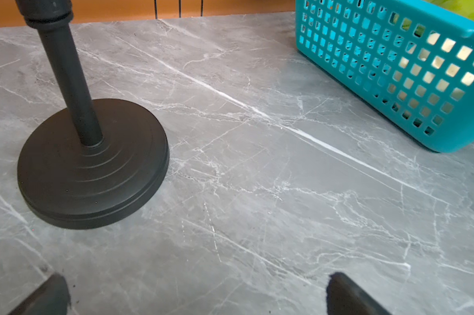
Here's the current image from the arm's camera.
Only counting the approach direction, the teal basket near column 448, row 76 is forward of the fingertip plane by 5.1 inches.
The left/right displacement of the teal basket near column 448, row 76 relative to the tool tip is 7.1 inches to the right.
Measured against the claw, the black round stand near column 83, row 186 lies left.
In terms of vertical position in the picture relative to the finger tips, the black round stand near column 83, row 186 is further up.
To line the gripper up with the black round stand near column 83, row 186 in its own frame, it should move 3.2 inches to the left and 1.0 inches down.
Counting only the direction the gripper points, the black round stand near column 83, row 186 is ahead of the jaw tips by 3.5 inches.
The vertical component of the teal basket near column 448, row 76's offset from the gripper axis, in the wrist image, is 1.4 inches up.
